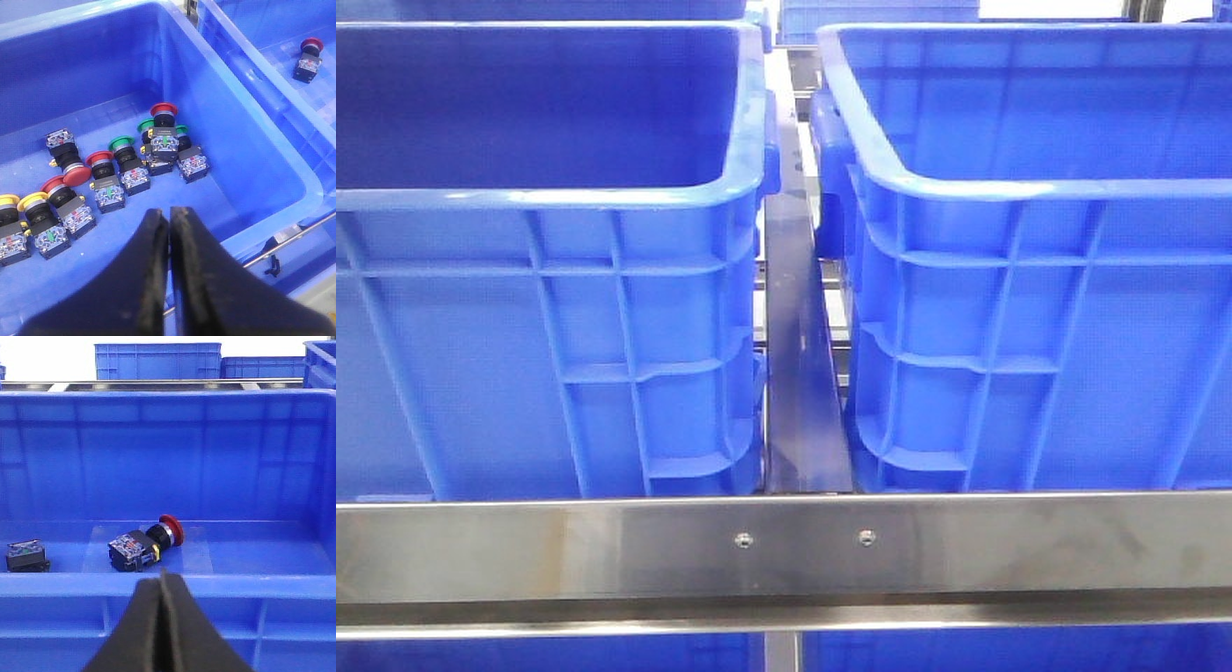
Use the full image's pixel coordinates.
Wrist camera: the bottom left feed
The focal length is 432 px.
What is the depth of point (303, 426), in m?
0.475
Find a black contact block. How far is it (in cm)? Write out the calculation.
Position in the image: (27, 554)
Edge pixels: (6, 555), (45, 555)
Span in pixels = 45 − 6 = 39 px
True span ≈ 3.7 cm
Depth = focal length × true span / span in pixels = 432 × 3.7 / 39 = 41.0 cm
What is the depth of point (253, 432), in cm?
47.7
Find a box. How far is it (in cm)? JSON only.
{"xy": [67, 586], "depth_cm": 18.3}
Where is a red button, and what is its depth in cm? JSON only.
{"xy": [148, 540], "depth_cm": 45.4}
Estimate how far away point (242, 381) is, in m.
1.175
